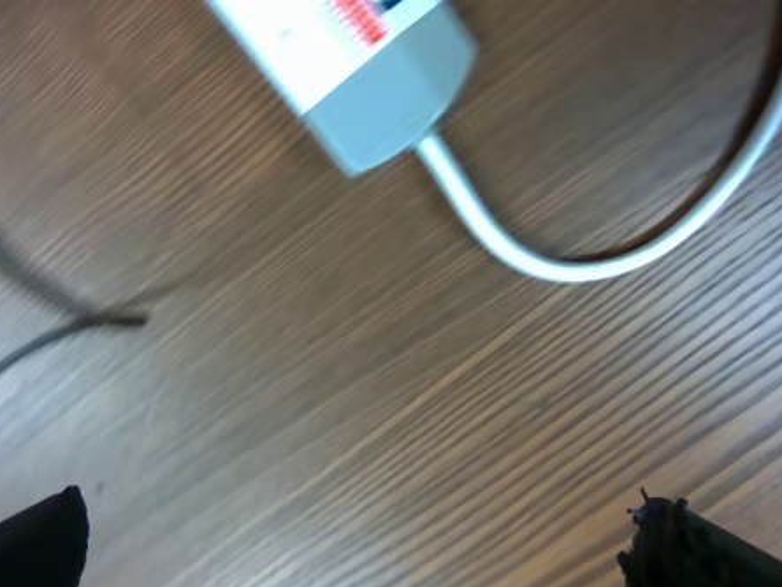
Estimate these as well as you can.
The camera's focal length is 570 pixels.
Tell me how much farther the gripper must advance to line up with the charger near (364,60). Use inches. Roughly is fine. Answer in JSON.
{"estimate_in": 6}
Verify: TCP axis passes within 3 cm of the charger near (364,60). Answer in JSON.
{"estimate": false}
